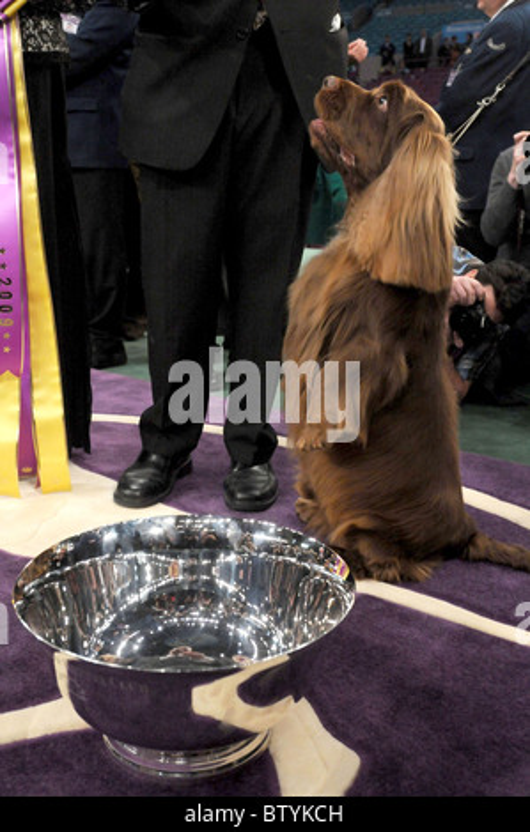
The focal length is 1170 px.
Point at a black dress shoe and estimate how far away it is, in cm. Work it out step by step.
Pixel: (149, 480)
Edges: (114, 500), (188, 457)
Span in the image = sqrt((188 - 114)**2 + (500 - 457)**2) = 86 px
Actual span ~ 15.3 cm
Distance = focal length * actual span / span in the image = 1170 * 15.3 / 86 = 208.2 cm
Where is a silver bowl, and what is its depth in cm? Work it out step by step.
Pixel: (183, 632)
Edges: (31, 632), (346, 615)
Span in the image = sqrt((346 - 31)**2 + (632 - 615)**2) = 315 px
Actual span ~ 41.7 cm
Distance = focal length * actual span / span in the image = 1170 * 41.7 / 315 = 154.9 cm
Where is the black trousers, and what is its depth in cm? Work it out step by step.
Pixel: (229, 241)
Edges: (187, 450), (268, 29)
Span in the image = sqrt((268 - 187)**2 + (450 - 29)**2) = 429 px
Actual span ~ 74.5 cm
Distance = focal length * actual span / span in the image = 1170 * 74.5 / 429 = 203.2 cm
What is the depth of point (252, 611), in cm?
160.4
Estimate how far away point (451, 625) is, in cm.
171.1
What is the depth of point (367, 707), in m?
1.53
